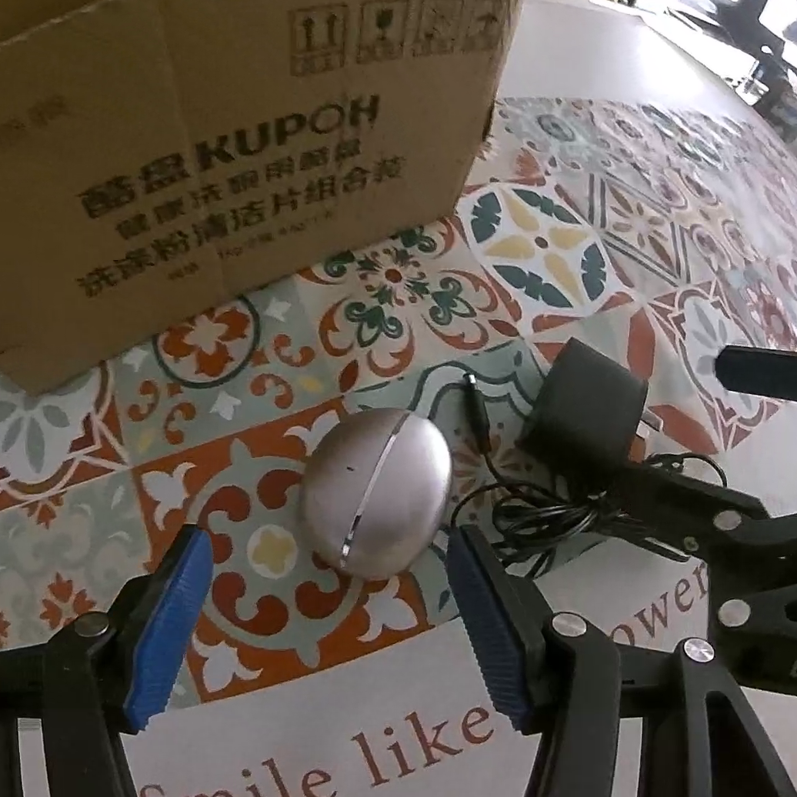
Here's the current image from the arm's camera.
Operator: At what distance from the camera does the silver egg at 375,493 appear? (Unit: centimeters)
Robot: Somewhere near 15.4 centimeters.
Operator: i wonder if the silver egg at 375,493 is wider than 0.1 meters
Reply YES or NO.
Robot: NO.
